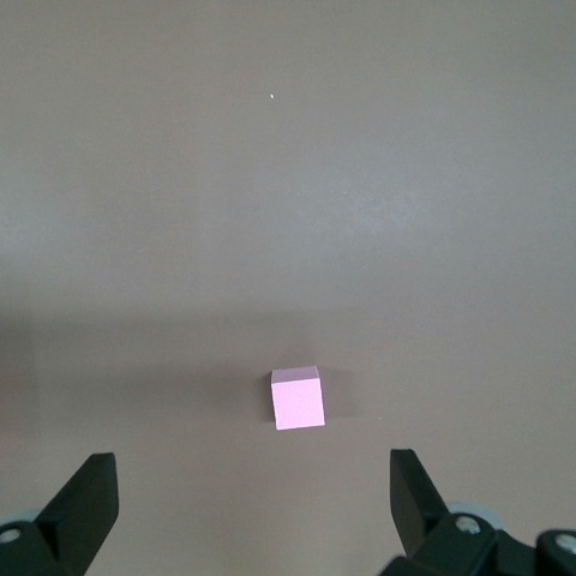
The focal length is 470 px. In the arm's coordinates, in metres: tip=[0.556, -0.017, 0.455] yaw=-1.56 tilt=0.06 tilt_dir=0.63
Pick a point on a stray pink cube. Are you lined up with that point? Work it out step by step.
Stray pink cube: pixel (297, 387)
Spot straight below the gripper: (285, 310)
Gap right in the picture: about 0.014 m
Gap up in the picture: about -0.088 m
Picture right, in the arm's axes = (cos(yaw), sin(yaw)) = (cos(-1.56), sin(-1.56)) = (0.011, -1.000)
Picture up, in the arm's axes = (-sin(yaw), cos(yaw)) = (1.000, 0.011)
Move = gap right * picture right + gap up * picture up = 0.014 * (0.011, -1.000) + (-0.088) * (1.000, 0.011) = (-0.088, -0.015) m
Goal = tip + move = (0.556, -0.017) + (-0.088, -0.015) = (0.468, -0.032) m
Distance to move = sqrt((-0.088)^2 + (-0.015)^2) = 0.089 m
Lined up (within 0.02 m)? 0.089 >= 0.02, so no
